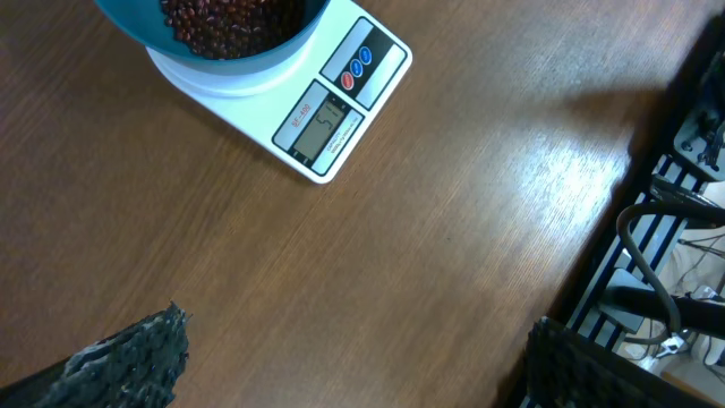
Must the end effector translate rightward to align with the scale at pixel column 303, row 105? True or false?
Answer:
False.
Hey, is the display at pixel column 310, row 142 within 10 cm of your fingertips right now? True or false?
Answer:
False.
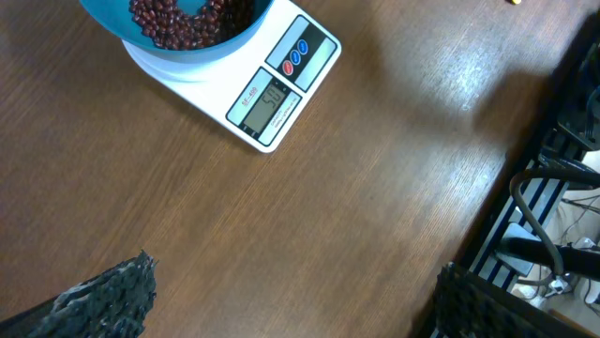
Must the end effector translate rightward to align with the scale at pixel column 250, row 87? True or false?
Answer:
False.
Hey, is the display at pixel column 263, row 111 within 60 cm of your fingertips right now? True or false?
Answer:
True.
